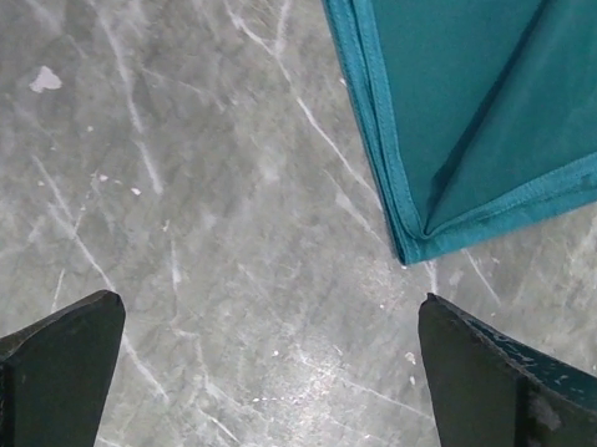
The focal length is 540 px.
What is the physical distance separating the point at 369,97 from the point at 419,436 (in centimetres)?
18.2

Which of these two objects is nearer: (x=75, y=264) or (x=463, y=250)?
(x=75, y=264)

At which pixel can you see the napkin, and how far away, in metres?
(536, 60), 0.266 metres

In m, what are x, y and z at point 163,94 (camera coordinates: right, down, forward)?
(-0.061, -0.059, 0.246)

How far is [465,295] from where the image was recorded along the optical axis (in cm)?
28.4

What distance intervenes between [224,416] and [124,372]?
0.182 ft

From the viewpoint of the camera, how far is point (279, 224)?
26.3cm

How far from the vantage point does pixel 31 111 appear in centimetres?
23.8

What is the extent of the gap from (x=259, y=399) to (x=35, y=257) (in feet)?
0.424

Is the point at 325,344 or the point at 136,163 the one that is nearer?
the point at 136,163

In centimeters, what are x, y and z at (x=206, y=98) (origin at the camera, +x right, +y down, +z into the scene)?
(-4.3, -5.7, 24.9)

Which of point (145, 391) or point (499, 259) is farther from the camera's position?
point (499, 259)

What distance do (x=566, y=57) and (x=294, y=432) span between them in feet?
0.771

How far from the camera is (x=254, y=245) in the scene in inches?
10.32

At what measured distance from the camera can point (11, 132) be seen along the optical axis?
9.34 inches

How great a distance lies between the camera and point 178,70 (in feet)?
0.805

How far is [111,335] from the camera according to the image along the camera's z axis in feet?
0.456

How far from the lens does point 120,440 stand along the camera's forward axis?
0.868ft
